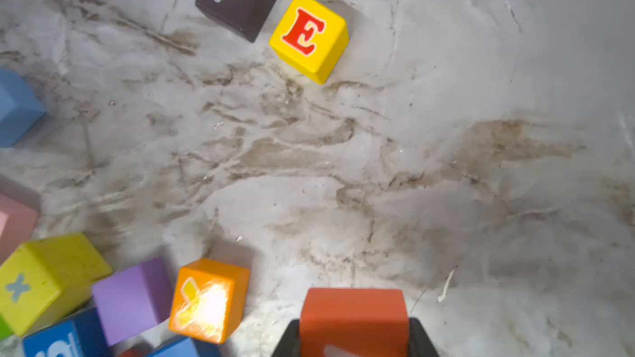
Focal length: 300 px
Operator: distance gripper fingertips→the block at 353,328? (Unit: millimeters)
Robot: 18
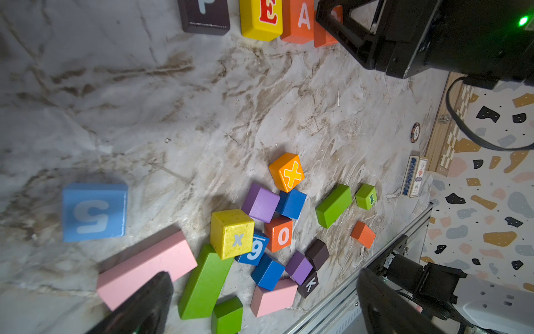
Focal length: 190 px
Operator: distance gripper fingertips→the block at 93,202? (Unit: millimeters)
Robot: 110
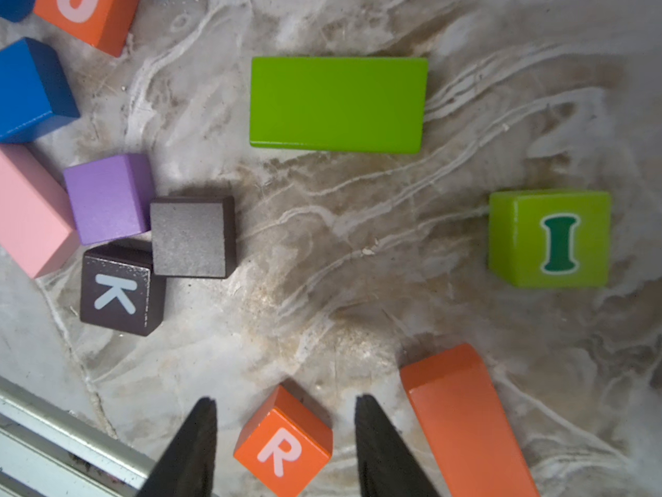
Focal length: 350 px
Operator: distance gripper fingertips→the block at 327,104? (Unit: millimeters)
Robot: 91
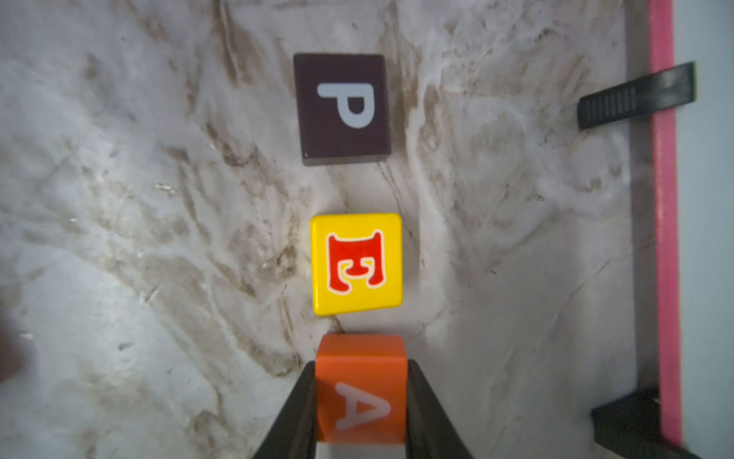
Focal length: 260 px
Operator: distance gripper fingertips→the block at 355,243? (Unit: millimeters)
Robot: 49
